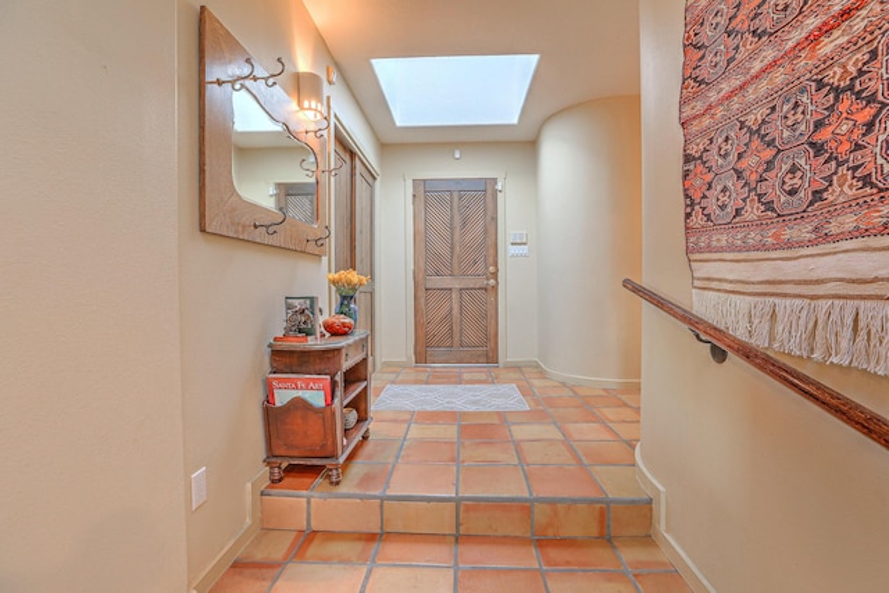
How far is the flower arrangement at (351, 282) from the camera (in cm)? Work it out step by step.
Endpoints: (329, 285), (370, 278)
Real span ≈ 23.1 cm
Span in pixels = √((370 - 329)² + (285 - 278)²) = 42 px
Focal length ≈ 360 px
Depth = focal length × real span / span in pixels = 360 × 23.1 / 42 = 198.0 cm
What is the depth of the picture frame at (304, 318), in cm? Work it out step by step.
Endpoints: (305, 295), (305, 335)
Real span ≈ 18.7 cm
Span in pixels = 335 - 295 = 40 px
Depth = focal length × real span / span in pixels = 360 × 18.7 / 40 = 168.3 cm
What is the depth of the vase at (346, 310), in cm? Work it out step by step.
Endpoints: (355, 295), (355, 326)
Real span ≈ 17.1 cm
Span in pixels = 326 - 295 = 31 px
Depth = focal length × real span / span in pixels = 360 × 17.1 / 31 = 198.6 cm
